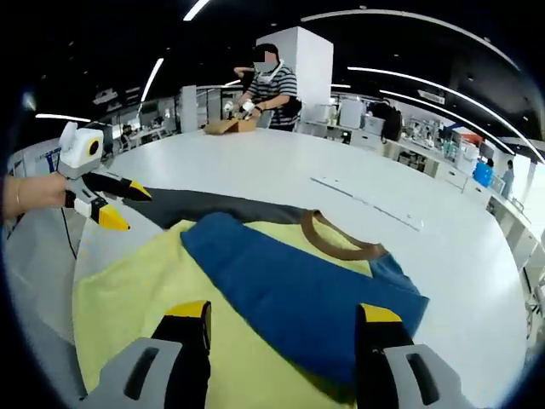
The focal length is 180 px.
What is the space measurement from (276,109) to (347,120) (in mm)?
1197

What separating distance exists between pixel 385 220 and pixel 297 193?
18.8 cm

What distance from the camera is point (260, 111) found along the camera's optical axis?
1170 mm

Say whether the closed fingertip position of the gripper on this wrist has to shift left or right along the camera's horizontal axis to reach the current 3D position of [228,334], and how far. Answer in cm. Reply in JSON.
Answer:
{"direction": "left", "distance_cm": 6.0}

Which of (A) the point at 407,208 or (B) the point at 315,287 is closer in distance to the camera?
(B) the point at 315,287

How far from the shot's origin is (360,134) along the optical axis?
6.187ft

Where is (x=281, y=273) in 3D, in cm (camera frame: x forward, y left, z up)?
(20.0, -0.1, -6.1)

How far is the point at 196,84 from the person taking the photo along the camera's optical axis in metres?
3.962

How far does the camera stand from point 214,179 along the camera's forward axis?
435mm

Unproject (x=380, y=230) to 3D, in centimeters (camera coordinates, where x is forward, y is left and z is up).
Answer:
(28.1, -17.5, -1.7)

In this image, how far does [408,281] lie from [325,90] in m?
3.362

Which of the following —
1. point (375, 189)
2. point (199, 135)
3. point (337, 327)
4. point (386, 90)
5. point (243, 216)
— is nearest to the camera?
point (337, 327)

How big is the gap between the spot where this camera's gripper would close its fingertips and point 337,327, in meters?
0.067

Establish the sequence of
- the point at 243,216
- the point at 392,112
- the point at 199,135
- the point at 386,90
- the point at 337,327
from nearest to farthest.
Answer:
the point at 337,327 → the point at 243,216 → the point at 199,135 → the point at 392,112 → the point at 386,90

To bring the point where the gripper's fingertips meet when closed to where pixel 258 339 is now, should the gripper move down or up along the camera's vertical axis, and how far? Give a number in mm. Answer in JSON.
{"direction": "down", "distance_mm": 55}

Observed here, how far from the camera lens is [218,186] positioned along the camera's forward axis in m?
0.401

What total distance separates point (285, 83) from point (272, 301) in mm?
1536

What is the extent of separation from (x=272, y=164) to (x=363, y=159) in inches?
15.15

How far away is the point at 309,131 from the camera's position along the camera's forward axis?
8.386ft

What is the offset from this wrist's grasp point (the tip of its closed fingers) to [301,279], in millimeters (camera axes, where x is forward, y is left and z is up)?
(66, -12, -11)

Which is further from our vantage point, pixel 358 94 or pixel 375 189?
pixel 358 94

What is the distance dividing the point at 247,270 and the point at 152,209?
27.3cm

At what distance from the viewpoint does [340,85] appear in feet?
14.819

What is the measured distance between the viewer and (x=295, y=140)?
0.867m

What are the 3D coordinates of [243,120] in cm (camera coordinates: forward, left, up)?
(109.5, 25.6, 69.3)

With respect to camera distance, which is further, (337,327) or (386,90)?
(386,90)

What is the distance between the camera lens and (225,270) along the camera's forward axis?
200mm
